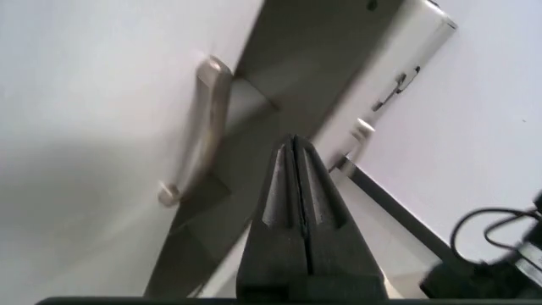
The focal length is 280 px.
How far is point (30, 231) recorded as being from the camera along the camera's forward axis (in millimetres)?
118

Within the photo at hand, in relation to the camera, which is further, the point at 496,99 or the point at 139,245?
the point at 496,99

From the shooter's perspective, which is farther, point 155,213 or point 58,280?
point 155,213

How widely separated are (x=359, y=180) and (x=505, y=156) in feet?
1.93

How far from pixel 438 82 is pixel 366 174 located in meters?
0.52

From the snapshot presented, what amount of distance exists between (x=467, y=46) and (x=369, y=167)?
63.7 centimetres

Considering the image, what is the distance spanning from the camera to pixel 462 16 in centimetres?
99.2

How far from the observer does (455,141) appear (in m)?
1.17

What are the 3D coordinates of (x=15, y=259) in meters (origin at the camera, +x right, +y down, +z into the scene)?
(-0.112, 0.046, 0.121)

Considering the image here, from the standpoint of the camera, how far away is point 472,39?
3.303 ft

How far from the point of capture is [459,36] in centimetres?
102.4

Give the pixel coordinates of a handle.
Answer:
(207, 126)

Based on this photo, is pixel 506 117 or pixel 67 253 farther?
pixel 506 117

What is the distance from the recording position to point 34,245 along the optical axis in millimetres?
125

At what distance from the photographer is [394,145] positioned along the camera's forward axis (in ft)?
4.32

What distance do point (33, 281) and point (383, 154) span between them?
138.8 centimetres

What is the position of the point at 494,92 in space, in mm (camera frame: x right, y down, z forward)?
(880, -246, 1038)

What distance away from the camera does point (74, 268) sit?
0.16m
